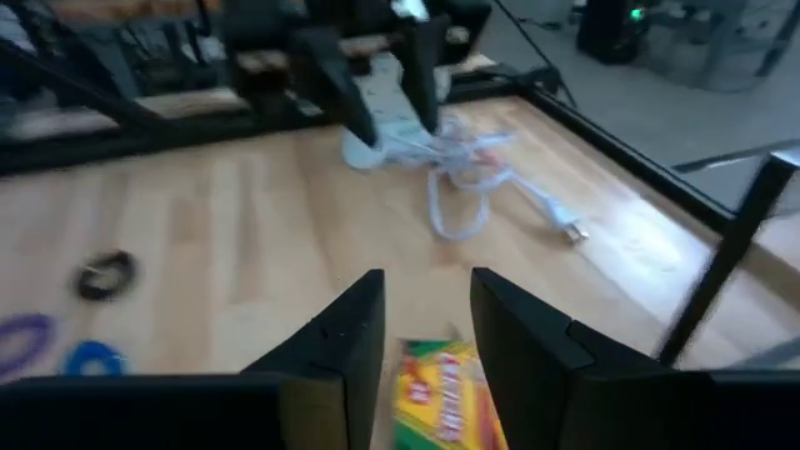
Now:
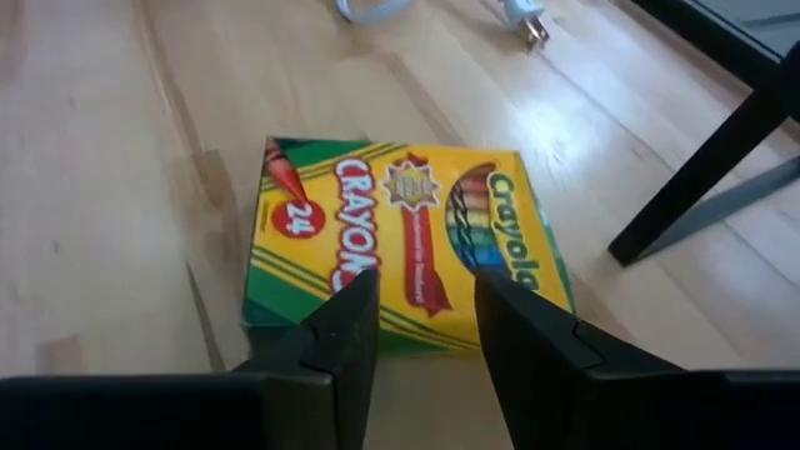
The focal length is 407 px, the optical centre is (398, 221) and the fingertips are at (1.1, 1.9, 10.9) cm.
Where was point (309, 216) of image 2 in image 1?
[424, 391]
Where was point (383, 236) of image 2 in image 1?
[463, 404]
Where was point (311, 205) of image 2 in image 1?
[424, 384]
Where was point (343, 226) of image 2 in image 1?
[441, 397]
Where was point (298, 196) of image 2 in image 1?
[416, 378]
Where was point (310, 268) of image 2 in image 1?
[425, 421]
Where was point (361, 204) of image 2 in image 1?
[451, 383]
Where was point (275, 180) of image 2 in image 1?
[406, 368]
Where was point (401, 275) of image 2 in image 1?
[475, 429]
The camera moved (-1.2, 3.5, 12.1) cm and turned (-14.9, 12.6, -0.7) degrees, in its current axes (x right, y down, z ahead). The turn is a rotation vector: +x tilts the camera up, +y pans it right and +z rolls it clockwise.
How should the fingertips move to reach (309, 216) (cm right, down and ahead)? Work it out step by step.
Match in image 1: (424, 391)
Lens distortion: small
With the camera's turn undone = (424, 391) rotated by (14.9, -12.6, 0.7) degrees = (333, 277)
Shift in y = 277 - 216 = 61 px
Pixels from centre = 277 - 221 = 56 px
Depth = (focal length * move down - pixels from centre * move ahead) / shift = (407 * 3.5 - 56 * 12.1) / 61 = (1424.5 - 677.6) / 61 = 746.9 / 61 = 12.2 cm
Right of the camera = (x - centre x) * depth / focal length = (309 - 398) * 12.2 / 407 = -2.7 cm
Down from the camera = (y - centre y) * depth / focal length = (216 - 221) * 12.2 / 407 = -0.1 cm
From the fingertips = (right, down, depth) - fingertips = (-2.7, -0.1, 12.2) - (1.1, 1.9, 10.9) = (-3.8, -2.0, 1.3) cm
Between the fingers? no
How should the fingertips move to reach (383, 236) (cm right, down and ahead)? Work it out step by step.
Match in image 1: (463, 404)
Lens distortion: small
With the camera's turn undone = (463, 404) rotated by (14.9, -12.6, 0.7) degrees = (370, 286)
Shift in y = 286 - 236 = 50 px
Pixels from centre = 286 - 221 = 65 px
Depth = (focal length * move down - pixels from centre * move ahead) / shift = (407 * 3.5 - 65 * 12.1) / 50 = (1424.5 - 786.5) / 50 = 638 / 50 = 12.8 cm
Right of the camera = (x - centre x) * depth / focal length = (383 - 398) * 12.8 / 407 = -0.5 cm
Down from the camera = (y - centre y) * depth / focal length = (236 - 221) * 12.8 / 407 = 0.5 cm
From the fingertips = (right, down, depth) - fingertips = (-0.5, 0.5, 12.8) - (1.1, 1.9, 10.9) = (-1.6, -1.4, 1.9) cm
Between the fingers? no
